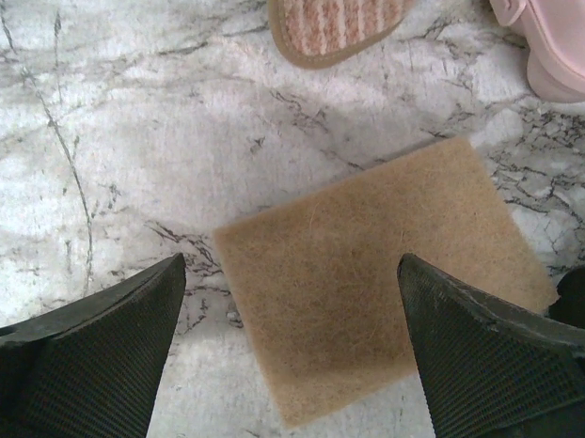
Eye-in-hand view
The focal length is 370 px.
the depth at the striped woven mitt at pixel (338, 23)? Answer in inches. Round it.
8
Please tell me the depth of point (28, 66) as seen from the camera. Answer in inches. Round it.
9
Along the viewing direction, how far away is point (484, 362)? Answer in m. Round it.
0.08
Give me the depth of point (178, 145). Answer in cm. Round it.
21
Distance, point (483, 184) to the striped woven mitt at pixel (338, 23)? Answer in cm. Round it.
12
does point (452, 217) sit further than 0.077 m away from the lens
yes
